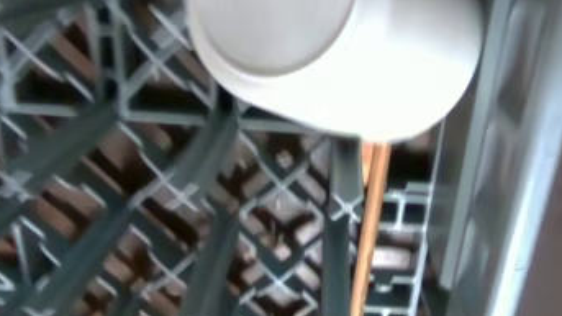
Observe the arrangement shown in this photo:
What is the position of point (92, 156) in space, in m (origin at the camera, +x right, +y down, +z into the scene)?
(-0.092, 0.000, 0.273)

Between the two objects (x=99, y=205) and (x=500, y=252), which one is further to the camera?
(x=99, y=205)

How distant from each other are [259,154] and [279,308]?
98 mm

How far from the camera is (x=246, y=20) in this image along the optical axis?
0.435 ft

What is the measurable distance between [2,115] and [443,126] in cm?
19.7

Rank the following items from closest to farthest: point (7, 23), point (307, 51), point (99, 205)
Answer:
point (307, 51) → point (7, 23) → point (99, 205)

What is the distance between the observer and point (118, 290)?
0.282m

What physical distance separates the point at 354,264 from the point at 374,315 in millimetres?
38

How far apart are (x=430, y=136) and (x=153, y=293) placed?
0.547 ft

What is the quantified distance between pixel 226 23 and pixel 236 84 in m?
0.015

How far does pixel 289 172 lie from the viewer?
249 mm

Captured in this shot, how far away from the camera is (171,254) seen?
0.899ft

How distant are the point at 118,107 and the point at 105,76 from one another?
0.046ft

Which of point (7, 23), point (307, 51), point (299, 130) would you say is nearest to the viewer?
point (307, 51)

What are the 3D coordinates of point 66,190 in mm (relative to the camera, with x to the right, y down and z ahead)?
(-107, 17, 278)

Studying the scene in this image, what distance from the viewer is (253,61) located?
133mm

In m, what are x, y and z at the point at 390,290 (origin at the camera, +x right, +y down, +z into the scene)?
(0.059, 0.071, 0.276)

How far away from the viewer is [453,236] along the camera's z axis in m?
0.204

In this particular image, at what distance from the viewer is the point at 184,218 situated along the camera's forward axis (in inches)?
10.97

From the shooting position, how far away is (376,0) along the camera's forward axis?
12.7cm

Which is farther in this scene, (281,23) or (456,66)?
(456,66)

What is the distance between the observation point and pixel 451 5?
0.155 meters

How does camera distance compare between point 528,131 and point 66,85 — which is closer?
point 528,131
